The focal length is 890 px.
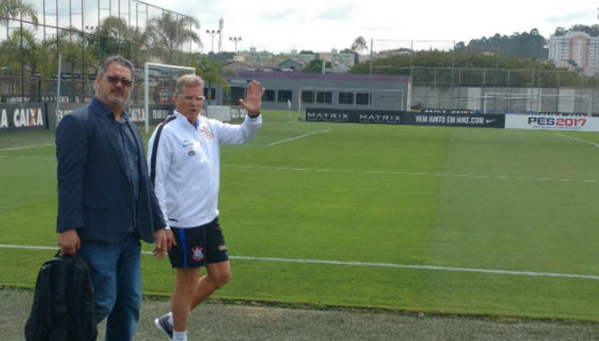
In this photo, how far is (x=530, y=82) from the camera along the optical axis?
77.5 meters

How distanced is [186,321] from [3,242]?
5.00 m

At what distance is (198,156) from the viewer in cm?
591

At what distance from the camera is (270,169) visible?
2098 cm

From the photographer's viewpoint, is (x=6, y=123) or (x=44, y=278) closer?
(x=44, y=278)

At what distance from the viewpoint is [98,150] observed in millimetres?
4946

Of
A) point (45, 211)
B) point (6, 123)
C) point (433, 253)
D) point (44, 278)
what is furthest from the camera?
point (6, 123)

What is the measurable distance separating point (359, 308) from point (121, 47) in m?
47.3

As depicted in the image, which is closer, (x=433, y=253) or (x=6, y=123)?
(x=433, y=253)

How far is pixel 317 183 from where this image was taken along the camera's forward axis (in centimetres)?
1816

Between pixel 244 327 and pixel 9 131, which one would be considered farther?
pixel 9 131

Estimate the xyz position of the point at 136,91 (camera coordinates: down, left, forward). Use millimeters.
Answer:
(-4076, 8376, 45763)

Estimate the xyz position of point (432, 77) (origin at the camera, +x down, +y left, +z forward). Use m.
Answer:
(-8.08, -11.64, 78.57)

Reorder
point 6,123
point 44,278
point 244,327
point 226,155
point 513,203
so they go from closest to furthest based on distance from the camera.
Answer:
point 44,278 → point 244,327 → point 513,203 → point 226,155 → point 6,123

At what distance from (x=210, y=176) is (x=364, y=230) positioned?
6.24 meters

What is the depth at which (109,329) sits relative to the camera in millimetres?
5243

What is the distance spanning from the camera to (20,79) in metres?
40.6

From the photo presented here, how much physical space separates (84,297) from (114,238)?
370mm

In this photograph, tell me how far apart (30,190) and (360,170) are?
8717 millimetres

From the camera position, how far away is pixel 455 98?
7813 cm

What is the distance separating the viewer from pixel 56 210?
13.1 m

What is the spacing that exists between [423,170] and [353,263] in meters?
12.9

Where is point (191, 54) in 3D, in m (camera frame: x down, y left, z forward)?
(-8.61, 8.02, 66.44)
